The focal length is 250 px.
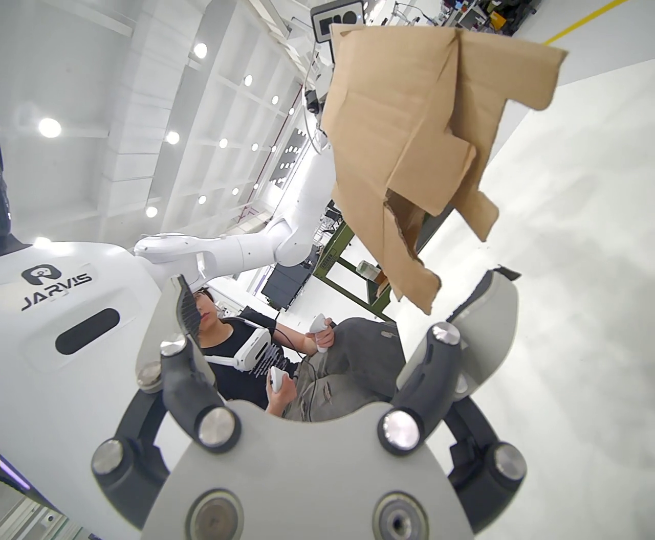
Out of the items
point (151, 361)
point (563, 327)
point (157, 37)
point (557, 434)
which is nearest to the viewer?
point (151, 361)

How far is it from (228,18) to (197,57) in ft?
2.732

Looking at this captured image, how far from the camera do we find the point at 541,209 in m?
0.342

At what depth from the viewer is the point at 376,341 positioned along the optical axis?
2.178 ft

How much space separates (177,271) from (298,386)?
0.559 meters

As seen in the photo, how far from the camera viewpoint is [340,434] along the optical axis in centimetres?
5.5

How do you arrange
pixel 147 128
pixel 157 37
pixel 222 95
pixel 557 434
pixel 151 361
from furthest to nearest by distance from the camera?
pixel 222 95
pixel 147 128
pixel 157 37
pixel 557 434
pixel 151 361

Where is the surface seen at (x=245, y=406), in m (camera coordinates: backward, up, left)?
(-0.062, -0.038, 0.019)

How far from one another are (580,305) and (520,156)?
1.138ft

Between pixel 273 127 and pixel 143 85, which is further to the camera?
pixel 273 127

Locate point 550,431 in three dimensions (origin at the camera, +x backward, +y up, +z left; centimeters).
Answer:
(-19.9, -15.9, -21.3)

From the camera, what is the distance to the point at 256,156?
21.399 ft

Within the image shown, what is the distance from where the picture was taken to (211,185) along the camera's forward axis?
574.7 cm

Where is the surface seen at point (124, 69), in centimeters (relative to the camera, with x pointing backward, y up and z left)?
(-335.8, 286.2, 291.7)

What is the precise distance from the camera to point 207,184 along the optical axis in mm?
5619

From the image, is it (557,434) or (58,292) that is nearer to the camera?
(557,434)

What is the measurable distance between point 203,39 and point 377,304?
5.489 m

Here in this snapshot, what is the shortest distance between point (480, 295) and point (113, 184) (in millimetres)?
5354

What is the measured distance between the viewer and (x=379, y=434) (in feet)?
0.175

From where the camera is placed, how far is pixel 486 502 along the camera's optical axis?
5.3 cm

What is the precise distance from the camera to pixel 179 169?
465.7 centimetres

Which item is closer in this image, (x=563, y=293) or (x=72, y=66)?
(x=563, y=293)

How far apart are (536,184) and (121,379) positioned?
2.113 ft
